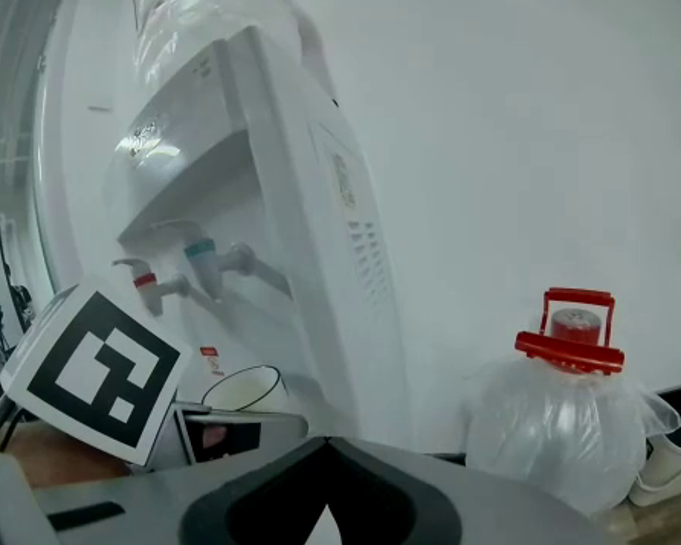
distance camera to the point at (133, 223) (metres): 0.213
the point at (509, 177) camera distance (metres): 0.325
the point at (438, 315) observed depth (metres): 0.385
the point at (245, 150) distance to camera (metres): 0.163
